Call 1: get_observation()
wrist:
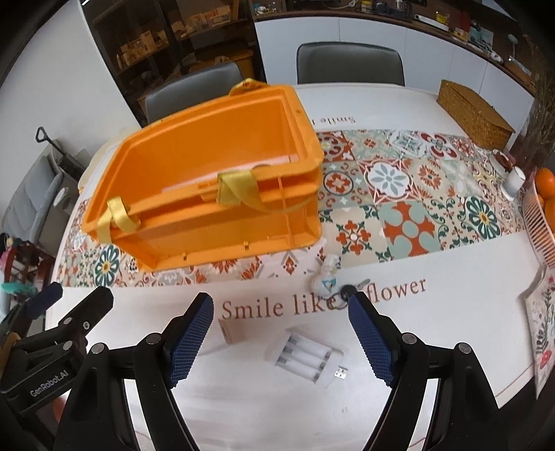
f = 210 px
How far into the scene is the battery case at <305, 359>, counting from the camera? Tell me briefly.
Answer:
8.5 inches from the camera.
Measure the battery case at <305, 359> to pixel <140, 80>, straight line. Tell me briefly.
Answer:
About 66.9 inches, straight-line.
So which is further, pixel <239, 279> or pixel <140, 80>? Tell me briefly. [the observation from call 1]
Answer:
That would be pixel <140, 80>.
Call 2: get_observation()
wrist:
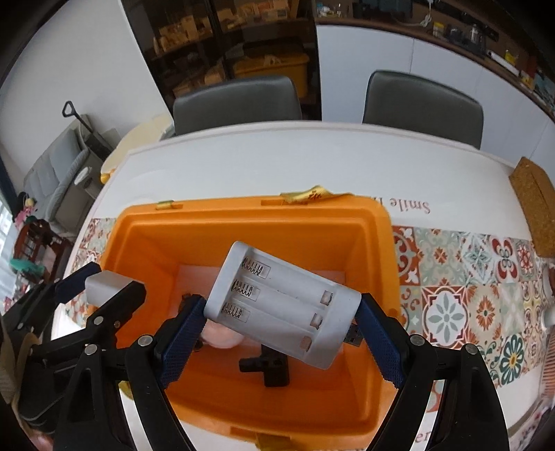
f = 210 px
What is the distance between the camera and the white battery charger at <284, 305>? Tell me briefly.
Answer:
4.4 inches, roughly.
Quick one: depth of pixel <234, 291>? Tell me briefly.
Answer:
4.4 inches or so.
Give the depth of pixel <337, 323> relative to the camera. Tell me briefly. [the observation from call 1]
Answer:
Maybe 9.3 inches.
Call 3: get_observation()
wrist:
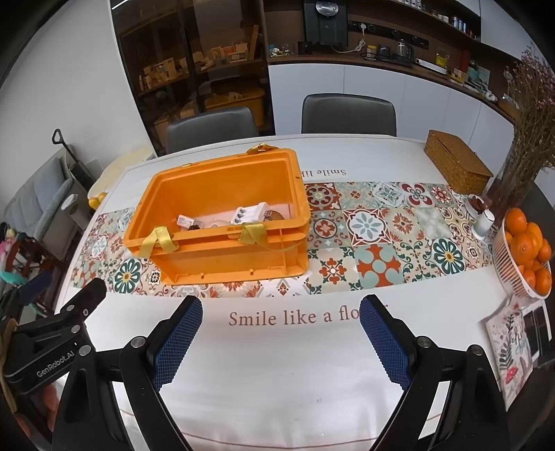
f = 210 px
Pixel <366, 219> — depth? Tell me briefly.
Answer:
Roughly 17.7 inches from the viewpoint.
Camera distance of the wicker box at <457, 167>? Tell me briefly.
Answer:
Approximately 17.6 inches.
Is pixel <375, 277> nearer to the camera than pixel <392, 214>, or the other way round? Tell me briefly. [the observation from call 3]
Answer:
Pixel <375, 277>, I think.
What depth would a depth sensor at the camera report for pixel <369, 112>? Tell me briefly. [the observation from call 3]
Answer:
Looks like 26.2 inches.
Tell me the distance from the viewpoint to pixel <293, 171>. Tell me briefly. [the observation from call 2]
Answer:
It's about 15.7 inches away.
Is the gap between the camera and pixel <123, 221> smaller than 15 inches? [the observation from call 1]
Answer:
yes
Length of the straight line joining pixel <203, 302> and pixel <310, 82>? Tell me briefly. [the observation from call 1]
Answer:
It comes to 28.4 inches.
